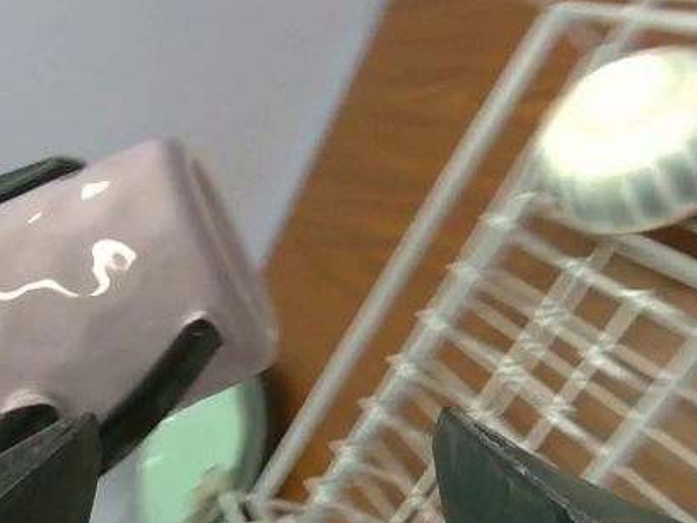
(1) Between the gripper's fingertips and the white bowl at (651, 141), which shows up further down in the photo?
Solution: the gripper's fingertips
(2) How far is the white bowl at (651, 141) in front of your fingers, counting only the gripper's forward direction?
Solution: 21.1 centimetres
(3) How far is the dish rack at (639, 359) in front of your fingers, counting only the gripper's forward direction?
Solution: 16.8 centimetres
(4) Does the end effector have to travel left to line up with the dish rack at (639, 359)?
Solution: no
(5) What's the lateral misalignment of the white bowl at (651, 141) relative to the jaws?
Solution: 19.5 centimetres right
